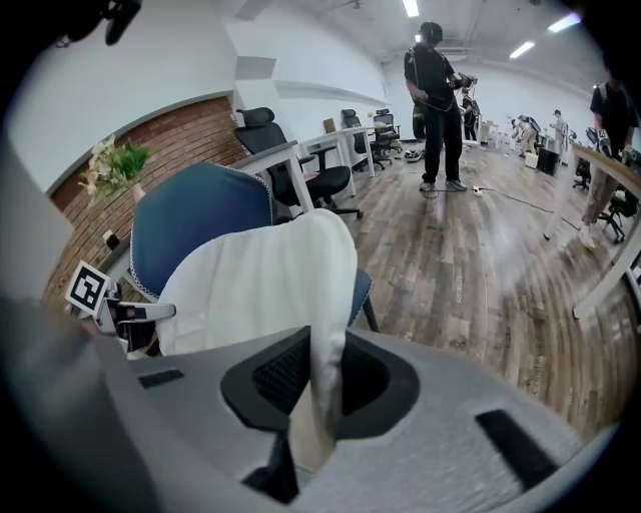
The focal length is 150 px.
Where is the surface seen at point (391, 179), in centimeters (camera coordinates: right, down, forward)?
(95.6, -100.8, 188.4)

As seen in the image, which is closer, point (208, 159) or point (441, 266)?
point (441, 266)

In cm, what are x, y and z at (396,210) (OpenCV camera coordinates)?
(68.3, -38.4, 129.6)

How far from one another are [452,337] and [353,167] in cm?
295.4

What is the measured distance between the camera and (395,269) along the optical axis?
2.798ft

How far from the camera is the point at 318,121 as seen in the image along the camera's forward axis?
176.0cm

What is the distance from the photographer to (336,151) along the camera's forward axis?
2.10m

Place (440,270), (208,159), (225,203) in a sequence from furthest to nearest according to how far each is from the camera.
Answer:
(208,159) > (440,270) > (225,203)

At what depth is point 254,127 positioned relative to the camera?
909 mm

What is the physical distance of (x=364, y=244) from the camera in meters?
1.08

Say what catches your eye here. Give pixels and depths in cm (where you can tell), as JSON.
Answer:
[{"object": "chair", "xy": [195, 215], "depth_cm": 36.4}, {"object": "cushion", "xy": [260, 286]}]

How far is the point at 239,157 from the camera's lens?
3.802 ft

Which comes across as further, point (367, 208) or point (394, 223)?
point (367, 208)

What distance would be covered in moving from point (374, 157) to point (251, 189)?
2.85 meters

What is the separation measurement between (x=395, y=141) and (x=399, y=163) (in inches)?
66.94

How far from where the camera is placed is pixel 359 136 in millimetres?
2232

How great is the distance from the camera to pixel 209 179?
1.267 feet

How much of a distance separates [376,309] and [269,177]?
148.5 centimetres
